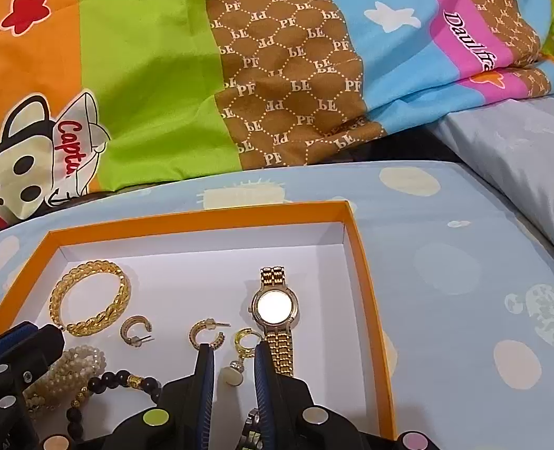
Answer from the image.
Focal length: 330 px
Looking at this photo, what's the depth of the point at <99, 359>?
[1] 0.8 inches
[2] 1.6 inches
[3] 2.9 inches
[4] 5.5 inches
4
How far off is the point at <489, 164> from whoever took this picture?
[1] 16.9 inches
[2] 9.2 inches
2
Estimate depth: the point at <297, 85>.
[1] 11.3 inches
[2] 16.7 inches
1
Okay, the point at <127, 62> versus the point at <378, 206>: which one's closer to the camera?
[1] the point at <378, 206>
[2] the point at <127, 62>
1
